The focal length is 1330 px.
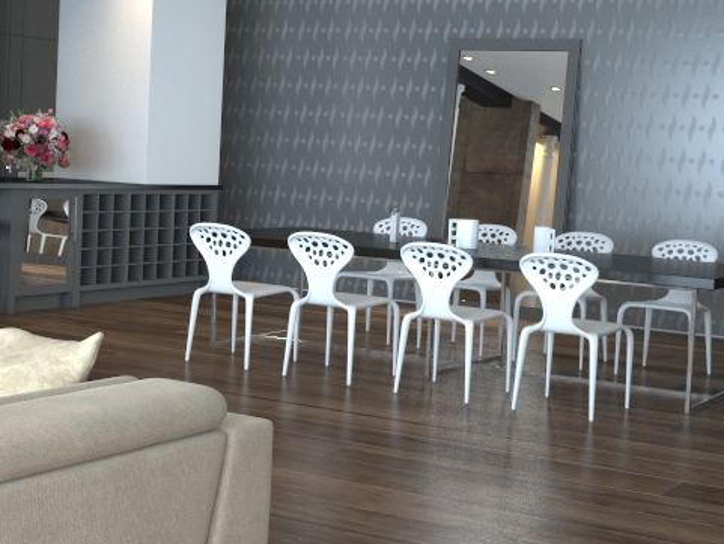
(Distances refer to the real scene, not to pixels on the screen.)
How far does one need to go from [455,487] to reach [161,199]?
646cm

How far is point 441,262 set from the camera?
705 cm

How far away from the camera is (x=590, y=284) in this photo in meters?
6.62

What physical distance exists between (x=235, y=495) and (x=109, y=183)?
297 inches

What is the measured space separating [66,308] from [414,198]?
3.12 meters

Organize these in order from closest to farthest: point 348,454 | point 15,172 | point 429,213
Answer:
point 348,454 → point 429,213 → point 15,172

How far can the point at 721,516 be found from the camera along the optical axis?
4.95m

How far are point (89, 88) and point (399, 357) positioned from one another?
4919 millimetres

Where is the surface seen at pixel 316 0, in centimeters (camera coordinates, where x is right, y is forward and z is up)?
(-40, 1199, 244)

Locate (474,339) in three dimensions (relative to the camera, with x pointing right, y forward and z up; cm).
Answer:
(80, 947, -48)

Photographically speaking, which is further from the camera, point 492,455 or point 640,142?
point 640,142

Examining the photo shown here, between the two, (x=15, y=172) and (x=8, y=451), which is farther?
(x=15, y=172)

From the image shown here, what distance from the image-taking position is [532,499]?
5093 mm

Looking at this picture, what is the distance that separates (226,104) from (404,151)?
1976mm

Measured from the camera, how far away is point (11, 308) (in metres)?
9.75

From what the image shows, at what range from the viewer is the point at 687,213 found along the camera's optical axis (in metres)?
10.3

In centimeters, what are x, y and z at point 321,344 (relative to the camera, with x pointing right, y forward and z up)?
(-26, 880, -47)

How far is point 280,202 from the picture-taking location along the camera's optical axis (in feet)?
40.4

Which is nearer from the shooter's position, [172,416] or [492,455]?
[172,416]

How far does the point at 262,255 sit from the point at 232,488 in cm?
913

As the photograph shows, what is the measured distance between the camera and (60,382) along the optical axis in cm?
354

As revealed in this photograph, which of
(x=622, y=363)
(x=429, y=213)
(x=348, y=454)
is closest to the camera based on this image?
(x=348, y=454)

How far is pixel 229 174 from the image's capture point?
12.6 meters
